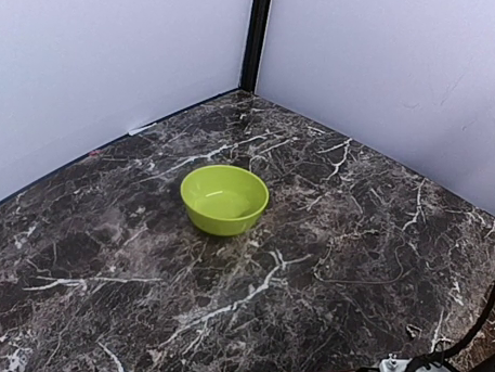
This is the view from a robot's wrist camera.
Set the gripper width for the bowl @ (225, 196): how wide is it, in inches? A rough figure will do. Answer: Best guess: 4 in.
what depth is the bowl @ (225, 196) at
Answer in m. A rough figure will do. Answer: About 0.52 m.
